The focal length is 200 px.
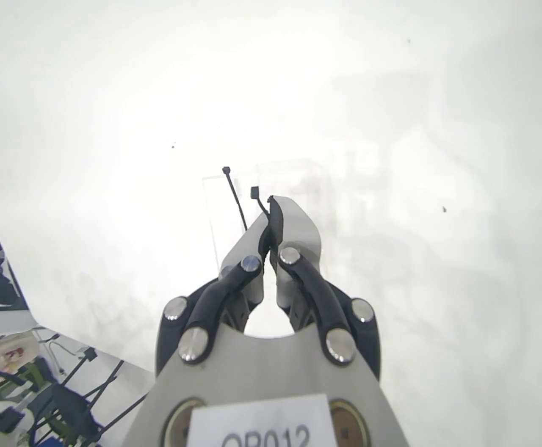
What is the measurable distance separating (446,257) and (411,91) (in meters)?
0.12

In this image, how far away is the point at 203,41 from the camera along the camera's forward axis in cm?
15.9

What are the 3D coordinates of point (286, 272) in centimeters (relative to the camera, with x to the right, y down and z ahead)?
(0.5, 2.6, 8.2)

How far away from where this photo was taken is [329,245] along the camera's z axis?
0.547 ft

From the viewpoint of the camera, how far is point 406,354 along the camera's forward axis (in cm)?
16.2

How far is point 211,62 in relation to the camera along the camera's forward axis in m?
0.16

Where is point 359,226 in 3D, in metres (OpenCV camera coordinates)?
(0.069, 0.011, 0.155)

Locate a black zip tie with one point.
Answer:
[256, 195]

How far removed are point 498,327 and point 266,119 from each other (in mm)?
232

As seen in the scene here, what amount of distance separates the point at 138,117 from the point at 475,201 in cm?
30.2

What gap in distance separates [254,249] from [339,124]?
0.11 metres

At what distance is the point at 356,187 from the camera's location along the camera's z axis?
0.15 metres

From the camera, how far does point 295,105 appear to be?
0.15 meters

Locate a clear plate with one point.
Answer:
[296,177]

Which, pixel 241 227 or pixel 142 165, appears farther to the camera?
pixel 142 165

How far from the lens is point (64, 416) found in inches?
56.02

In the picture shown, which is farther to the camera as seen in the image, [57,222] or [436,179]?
[57,222]

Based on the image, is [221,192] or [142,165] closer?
[221,192]

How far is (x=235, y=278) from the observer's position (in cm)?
7.8
